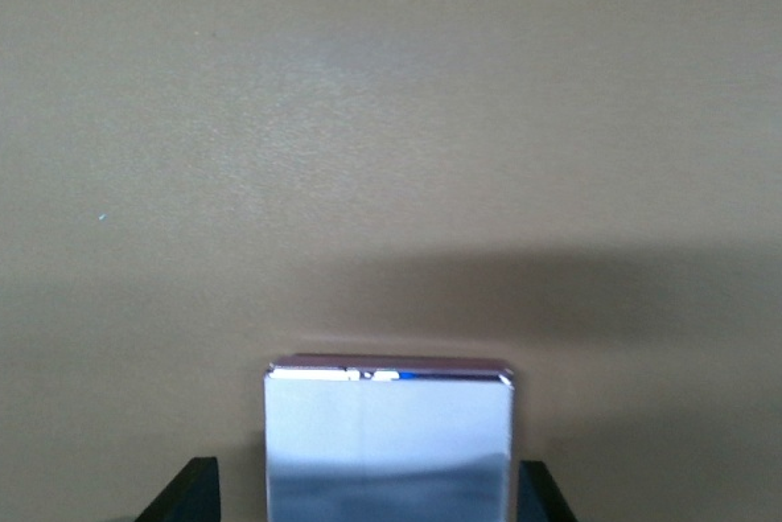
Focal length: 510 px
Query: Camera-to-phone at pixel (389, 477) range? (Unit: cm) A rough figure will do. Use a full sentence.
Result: Relative to the camera, the phone at pixel (389, 477) sits at a depth of 15 centimetres.
